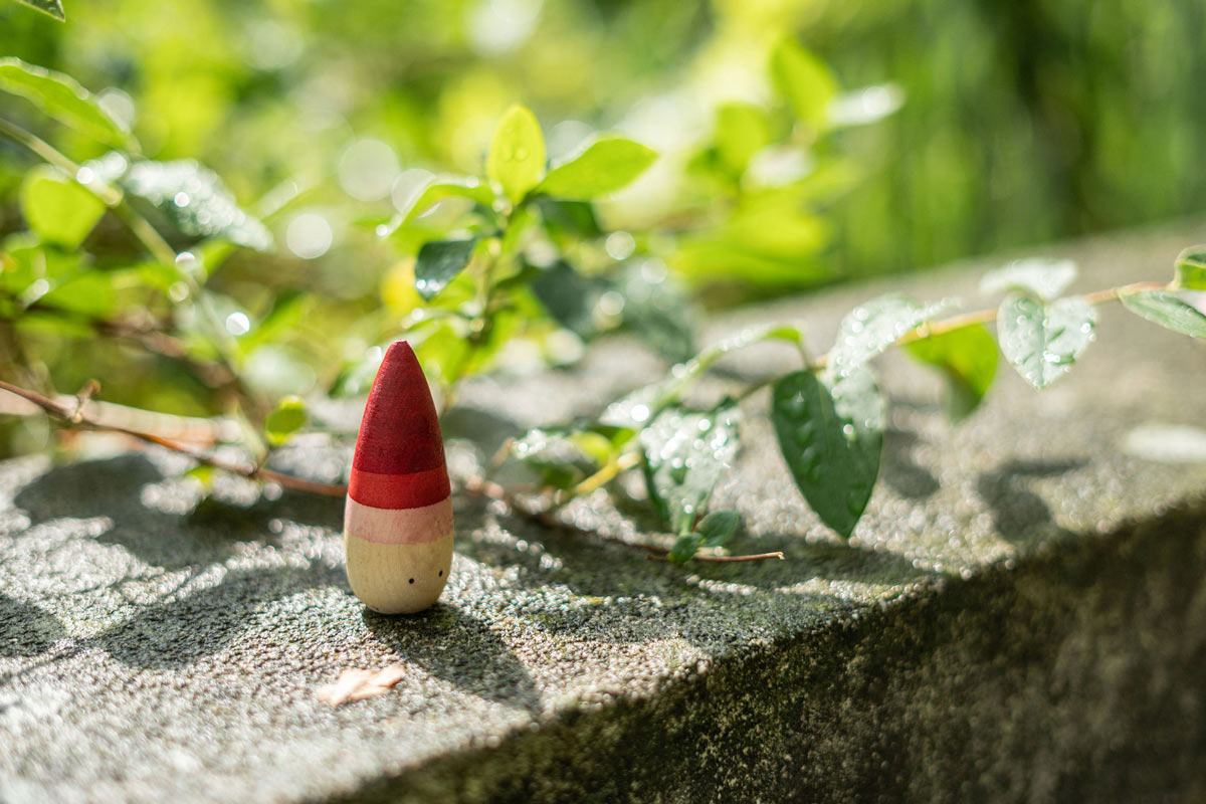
The camera sees the surface at x=253, y=657 at a depth of 23 cm.
From where the picture was taken, the surface at x=1039, y=678 is about 30 cm away.
distance from the surface at x=253, y=657 to the red painted tip near x=399, y=436 is roughly 5 cm
The extra depth of the surface at x=1025, y=645 over the wooden play figure near x=399, y=493 is 5 cm.
The estimated distance from the wooden play figure near x=399, y=493 to the green leaf near x=831, y=441 is 10 cm.
The distance from the camera to the green leaf near x=831, y=441 comes out to 27 cm.
Of the red painted tip and the surface at x=74, y=177, the one sitting further away is the surface at x=74, y=177.
